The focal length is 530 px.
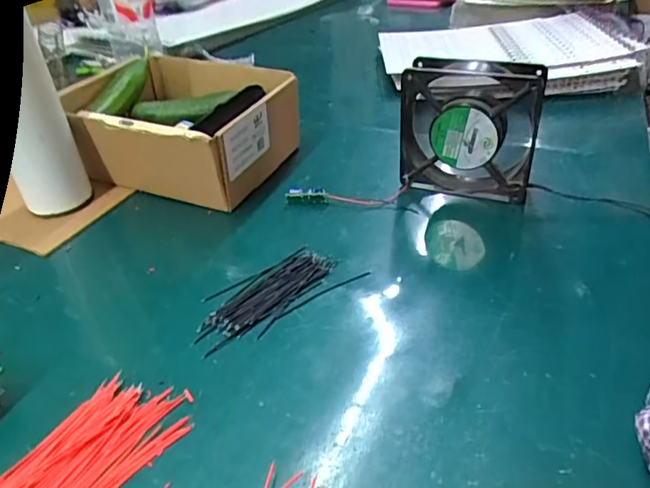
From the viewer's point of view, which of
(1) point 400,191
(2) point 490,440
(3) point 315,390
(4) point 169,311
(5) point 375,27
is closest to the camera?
(2) point 490,440

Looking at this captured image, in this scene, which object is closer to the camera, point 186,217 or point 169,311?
point 169,311

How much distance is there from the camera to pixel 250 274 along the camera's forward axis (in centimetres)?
43.1

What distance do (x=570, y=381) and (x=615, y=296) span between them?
0.322ft

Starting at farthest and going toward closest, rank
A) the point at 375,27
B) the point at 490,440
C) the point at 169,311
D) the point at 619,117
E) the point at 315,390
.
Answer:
the point at 375,27 > the point at 619,117 > the point at 169,311 > the point at 315,390 > the point at 490,440

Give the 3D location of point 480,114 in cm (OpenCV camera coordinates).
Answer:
(13.4, -11.1, 45.5)

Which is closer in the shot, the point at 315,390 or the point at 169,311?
the point at 315,390

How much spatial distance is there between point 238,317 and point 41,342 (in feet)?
0.479

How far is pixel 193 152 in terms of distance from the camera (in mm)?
482

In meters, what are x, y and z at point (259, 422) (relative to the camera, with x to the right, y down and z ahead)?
(-0.040, 0.109, 0.320)

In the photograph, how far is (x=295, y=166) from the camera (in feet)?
1.907

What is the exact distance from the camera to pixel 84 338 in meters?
0.387

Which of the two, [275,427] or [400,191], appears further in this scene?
[400,191]

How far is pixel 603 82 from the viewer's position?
0.693 m

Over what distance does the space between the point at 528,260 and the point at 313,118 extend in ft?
1.197

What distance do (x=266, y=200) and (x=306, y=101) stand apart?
0.262 meters

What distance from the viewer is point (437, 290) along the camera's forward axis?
1.348ft

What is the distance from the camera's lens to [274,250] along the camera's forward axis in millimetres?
459

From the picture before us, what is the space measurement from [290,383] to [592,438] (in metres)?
0.179

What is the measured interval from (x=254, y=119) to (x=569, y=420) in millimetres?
368

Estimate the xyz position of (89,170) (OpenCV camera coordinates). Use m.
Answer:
(-0.253, -0.079, 0.567)

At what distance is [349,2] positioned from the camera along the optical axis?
144.4 cm

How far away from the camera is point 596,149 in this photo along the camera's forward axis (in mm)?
563
